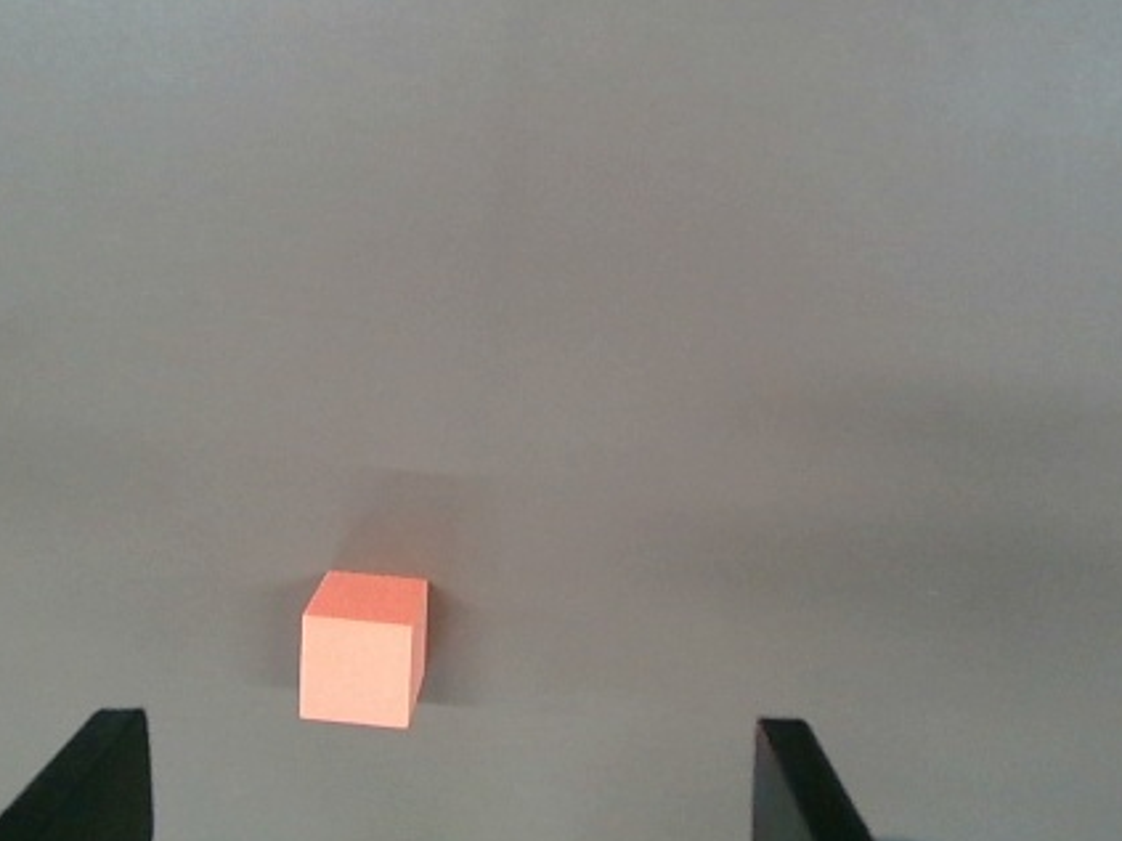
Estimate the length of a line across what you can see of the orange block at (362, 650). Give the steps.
Actual size ≈ 8.4 cm
Endpoints: (357, 726), (369, 573)
Apparent size = √((369 - 357)² + (726 - 573)²) = 153 px
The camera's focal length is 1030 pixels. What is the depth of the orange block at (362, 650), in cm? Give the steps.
Depth = focal length × actual size / apparent size = 1030 × 8.4 / 153 = 56.5 cm
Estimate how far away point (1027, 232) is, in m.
0.540
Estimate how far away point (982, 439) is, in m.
0.567
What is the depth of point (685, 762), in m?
0.621
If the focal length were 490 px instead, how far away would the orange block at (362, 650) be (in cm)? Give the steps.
Depth = focal length × actual size / apparent size = 490 × 8.4 / 153 = 26.9 cm
